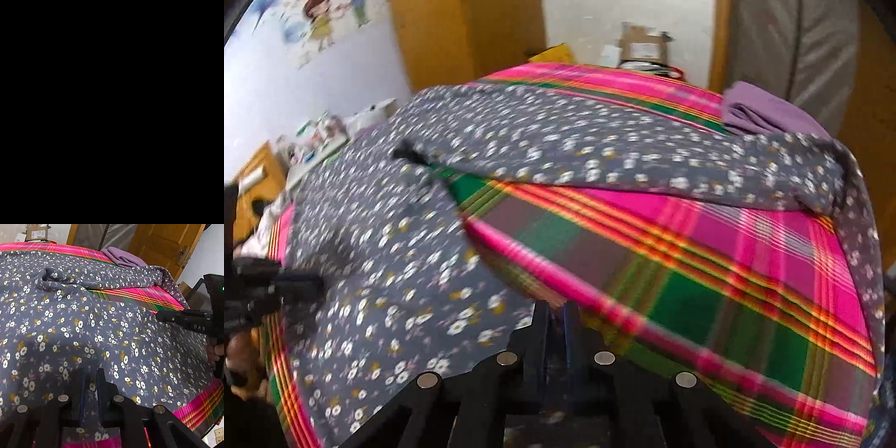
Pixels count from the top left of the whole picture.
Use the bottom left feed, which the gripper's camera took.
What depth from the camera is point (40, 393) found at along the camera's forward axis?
3.80 inches

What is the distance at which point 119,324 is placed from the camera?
0.203 m

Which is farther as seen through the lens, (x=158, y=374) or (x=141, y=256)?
(x=141, y=256)

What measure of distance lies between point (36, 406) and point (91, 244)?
1.800 m

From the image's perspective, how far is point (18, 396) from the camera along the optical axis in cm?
8.5

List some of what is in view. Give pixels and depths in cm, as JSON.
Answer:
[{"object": "pink plaid bedspread", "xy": [137, 297], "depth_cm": 31.5}]

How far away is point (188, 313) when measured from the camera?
0.838ft

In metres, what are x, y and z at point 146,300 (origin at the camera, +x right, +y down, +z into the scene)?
(0.091, -0.091, 0.328)

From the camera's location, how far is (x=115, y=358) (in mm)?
154

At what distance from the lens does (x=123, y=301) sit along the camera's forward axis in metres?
0.272

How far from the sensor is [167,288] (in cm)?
46.4

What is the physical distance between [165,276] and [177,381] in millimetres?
417

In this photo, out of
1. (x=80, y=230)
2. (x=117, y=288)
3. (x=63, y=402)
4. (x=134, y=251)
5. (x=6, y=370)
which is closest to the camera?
(x=63, y=402)

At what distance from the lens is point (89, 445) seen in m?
0.086

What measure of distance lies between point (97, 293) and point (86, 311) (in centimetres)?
9.0

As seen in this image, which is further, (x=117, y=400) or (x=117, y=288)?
(x=117, y=288)

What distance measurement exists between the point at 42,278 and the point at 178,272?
1.014 metres

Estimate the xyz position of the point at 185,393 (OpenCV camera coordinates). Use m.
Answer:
(0.110, 0.081, 0.160)
